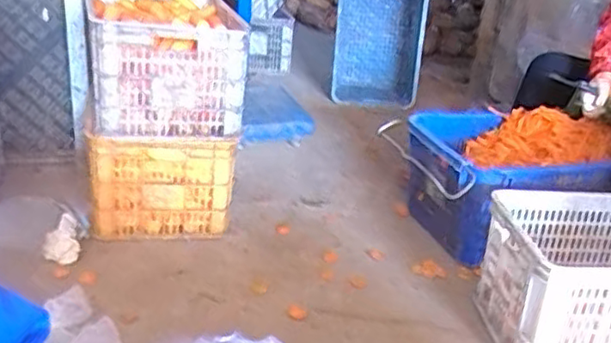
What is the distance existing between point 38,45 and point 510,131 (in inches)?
56.17

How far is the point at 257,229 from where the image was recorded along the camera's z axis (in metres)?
1.838

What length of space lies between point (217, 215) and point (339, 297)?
430 millimetres

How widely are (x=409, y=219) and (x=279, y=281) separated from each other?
49.4 centimetres

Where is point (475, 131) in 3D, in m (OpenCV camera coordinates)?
(0.501, -0.119, 1.911)

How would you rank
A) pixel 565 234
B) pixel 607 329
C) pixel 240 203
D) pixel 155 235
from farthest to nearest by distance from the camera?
pixel 240 203 > pixel 155 235 > pixel 565 234 > pixel 607 329

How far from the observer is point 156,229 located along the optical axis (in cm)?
170.8

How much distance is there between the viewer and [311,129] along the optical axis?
2362mm

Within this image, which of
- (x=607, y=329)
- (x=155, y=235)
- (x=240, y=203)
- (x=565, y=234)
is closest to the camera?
(x=607, y=329)

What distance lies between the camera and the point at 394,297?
4.958 ft

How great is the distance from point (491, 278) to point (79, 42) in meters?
1.318

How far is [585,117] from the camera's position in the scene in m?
1.830

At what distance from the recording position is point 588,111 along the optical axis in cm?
181.4

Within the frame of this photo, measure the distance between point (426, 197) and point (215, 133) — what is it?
1.966 feet

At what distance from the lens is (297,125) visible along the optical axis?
2360mm

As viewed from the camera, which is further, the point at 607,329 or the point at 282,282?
the point at 282,282

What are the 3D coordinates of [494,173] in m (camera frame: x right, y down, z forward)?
(0.452, 0.004, 1.545)

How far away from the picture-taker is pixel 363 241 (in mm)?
1786

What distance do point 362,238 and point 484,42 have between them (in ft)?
4.609

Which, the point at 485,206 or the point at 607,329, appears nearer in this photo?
the point at 607,329

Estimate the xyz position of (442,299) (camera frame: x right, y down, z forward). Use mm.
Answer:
(322, 303, 1526)

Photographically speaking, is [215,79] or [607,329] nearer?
[607,329]

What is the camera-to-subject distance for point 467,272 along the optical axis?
1.639m
